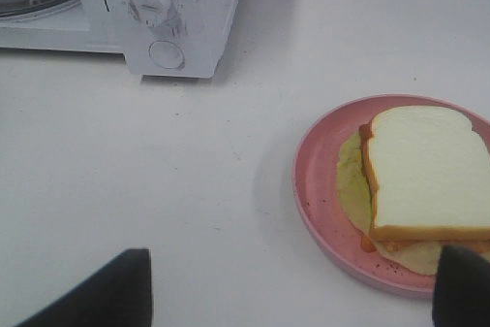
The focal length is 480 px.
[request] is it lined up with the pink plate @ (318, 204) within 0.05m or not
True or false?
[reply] false
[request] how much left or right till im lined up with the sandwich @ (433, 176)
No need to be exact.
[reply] 12cm to the right
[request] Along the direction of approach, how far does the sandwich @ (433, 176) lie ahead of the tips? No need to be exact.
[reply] approx. 26cm
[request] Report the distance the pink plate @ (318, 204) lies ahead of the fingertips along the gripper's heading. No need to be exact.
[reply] approx. 28cm
